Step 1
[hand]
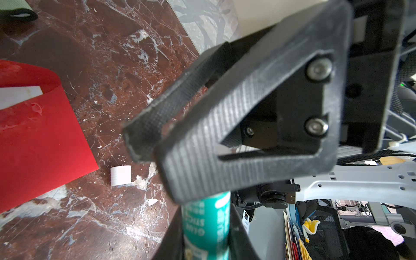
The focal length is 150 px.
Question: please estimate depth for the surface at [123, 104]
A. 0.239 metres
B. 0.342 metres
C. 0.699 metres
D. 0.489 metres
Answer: A. 0.239 metres

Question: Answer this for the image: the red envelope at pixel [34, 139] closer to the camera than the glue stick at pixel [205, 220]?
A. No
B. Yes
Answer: A. No

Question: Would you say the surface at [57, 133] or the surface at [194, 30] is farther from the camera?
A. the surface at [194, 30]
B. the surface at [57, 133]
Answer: A. the surface at [194, 30]

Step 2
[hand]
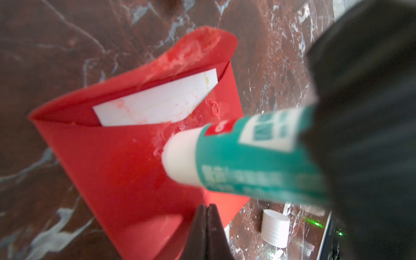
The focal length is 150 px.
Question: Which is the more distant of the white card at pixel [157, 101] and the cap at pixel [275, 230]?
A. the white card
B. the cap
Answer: B. the cap

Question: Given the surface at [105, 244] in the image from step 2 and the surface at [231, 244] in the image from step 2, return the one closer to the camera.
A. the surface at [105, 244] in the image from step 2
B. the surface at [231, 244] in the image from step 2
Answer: A. the surface at [105, 244] in the image from step 2

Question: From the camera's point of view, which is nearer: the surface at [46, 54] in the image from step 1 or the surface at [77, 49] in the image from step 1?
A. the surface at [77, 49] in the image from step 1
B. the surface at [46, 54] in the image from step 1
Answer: B. the surface at [46, 54] in the image from step 1

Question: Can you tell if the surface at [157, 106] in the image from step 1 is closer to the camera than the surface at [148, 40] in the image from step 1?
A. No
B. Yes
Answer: B. Yes

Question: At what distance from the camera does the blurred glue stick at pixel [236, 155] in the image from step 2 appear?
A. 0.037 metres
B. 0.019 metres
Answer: A. 0.037 metres

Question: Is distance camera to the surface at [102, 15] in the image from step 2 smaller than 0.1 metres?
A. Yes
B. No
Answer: A. Yes

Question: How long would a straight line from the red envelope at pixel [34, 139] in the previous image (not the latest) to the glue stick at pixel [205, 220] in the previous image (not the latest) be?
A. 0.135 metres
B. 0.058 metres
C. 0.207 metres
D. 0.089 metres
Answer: C. 0.207 metres

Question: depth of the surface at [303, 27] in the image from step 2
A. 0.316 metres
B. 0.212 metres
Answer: B. 0.212 metres

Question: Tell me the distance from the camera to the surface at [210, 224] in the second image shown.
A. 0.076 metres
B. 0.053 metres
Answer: A. 0.076 metres

